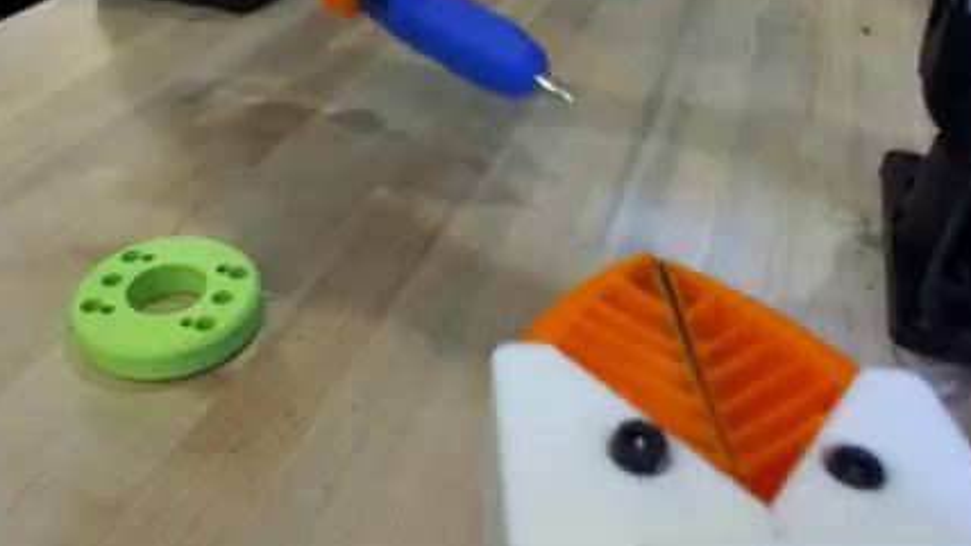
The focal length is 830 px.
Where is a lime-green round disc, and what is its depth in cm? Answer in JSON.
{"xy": [171, 297], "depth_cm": 42.2}
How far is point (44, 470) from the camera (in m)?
0.339
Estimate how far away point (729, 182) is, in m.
0.538
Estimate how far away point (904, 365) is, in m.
0.407
